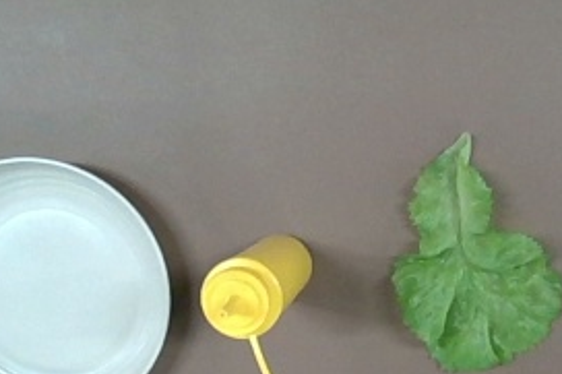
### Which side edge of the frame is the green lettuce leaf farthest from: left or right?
left

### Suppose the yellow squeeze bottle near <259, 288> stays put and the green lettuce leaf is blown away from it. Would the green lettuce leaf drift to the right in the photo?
yes

